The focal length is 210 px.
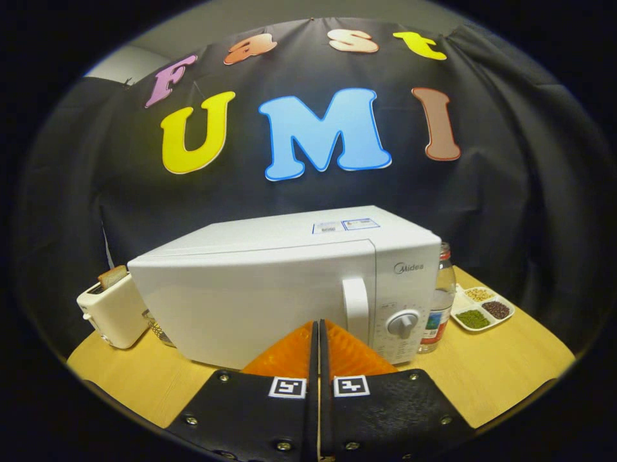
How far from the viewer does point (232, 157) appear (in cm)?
56.6

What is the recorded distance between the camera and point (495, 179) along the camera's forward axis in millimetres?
432

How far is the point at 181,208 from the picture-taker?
605 millimetres

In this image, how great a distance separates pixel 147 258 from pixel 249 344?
7.20 inches

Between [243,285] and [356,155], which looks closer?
[243,285]

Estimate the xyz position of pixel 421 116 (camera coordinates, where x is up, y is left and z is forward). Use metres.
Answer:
(0.396, -0.326, 0.467)

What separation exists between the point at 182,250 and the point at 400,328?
11.26 inches

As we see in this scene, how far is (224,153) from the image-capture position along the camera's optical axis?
565mm

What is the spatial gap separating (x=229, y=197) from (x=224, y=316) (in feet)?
1.540

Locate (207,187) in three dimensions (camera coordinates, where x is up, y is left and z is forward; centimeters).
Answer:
(15.6, 31.4, 58.9)

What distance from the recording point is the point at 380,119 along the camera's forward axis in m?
0.489

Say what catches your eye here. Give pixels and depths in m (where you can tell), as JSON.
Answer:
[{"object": "bottle", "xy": [438, 301], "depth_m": 0.223}, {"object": "wooden table", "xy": [501, 378]}, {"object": "door handle", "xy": [355, 307], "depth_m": 0.168}, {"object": "toaster", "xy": [110, 311]}]

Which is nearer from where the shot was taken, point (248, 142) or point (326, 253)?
point (326, 253)

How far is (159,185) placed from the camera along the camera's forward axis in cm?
58.9

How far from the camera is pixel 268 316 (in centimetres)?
20.1

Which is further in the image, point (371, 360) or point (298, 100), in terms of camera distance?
point (298, 100)

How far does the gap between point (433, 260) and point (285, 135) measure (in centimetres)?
53.3

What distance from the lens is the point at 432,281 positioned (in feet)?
0.600
